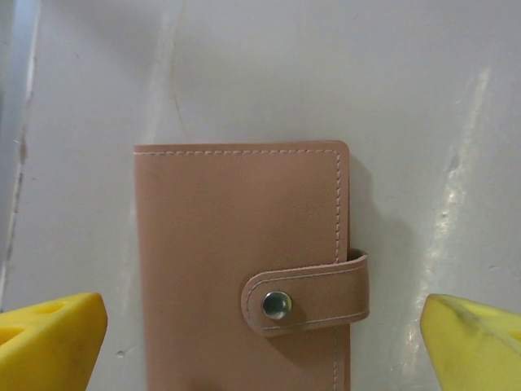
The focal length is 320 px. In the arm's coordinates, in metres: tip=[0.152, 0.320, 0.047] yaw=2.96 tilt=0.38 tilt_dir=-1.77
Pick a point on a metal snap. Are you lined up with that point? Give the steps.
Metal snap: at (277, 305)
Going straight down, the gripper lands at: (263, 299)
Offset right in the image ≈ 0.004 m
Offset up in the image ≈ -0.001 m
Image right, in the arm's axes = (cos(yaw), sin(yaw)) = (cos(2.96), sin(2.96)) = (-0.984, 0.181)
Image up, in the arm's axes = (-sin(yaw), cos(yaw)) = (-0.181, -0.984)
Move = offset right × image right + offset up × image up = 0.004 × (-0.984, 0.181) + (-0.001) × (-0.181, -0.984) = (-0.004, 0.002) m
New position = tip + move = (0.152, 0.320) + (-0.004, 0.002) = (0.148, 0.322) m
Length of the move = √((-0.004)² + 0.002²) = 0.004 m
Lined up (within 0.02 m)? 0.004 < 0.02, so yes
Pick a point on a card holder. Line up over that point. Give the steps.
Card holder: at (236, 236)
Going straight down, the gripper lands at: (263, 299)
Offset right in the image ≈ -0.009 m
Offset up in the image ≈ 0.020 m
Image right, in the arm's axes = (cos(yaw), sin(yaw)) = (cos(2.96), sin(2.96)) = (-0.984, 0.181)
Image up, in the arm's axes = (-sin(yaw), cos(yaw)) = (-0.181, -0.984)
Move = offset right × image right + offset up × image up = -0.009 × (-0.984, 0.181) + 0.020 × (-0.181, -0.984) = (0.005, -0.021) m
New position = tip + move = (0.152, 0.320) + (0.005, -0.021) = (0.157, 0.299) m
Length of the move = √(0.005² + (-0.021)²) = 0.022 m
Lined up before the move (within 0.02 m)? 0.022 ≥ 0.02, so no
